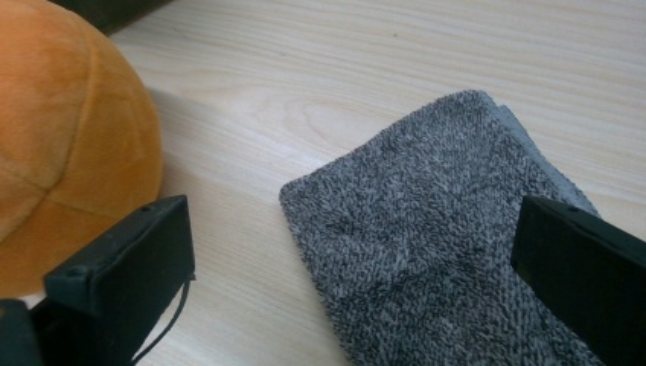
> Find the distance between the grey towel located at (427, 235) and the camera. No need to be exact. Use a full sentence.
Measured from the camera, the grey towel located at (427, 235) is 15 centimeters away.
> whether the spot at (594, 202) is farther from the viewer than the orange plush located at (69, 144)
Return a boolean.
True
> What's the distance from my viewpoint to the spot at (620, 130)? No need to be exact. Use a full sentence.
Along the camera's viewing axis, the spot at (620, 130) is 19 centimeters out.
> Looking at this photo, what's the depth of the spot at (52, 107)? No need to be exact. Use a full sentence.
The camera sees the spot at (52, 107) at a depth of 11 centimeters.
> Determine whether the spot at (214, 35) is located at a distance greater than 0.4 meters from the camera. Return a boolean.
False
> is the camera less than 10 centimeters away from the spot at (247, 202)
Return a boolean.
False
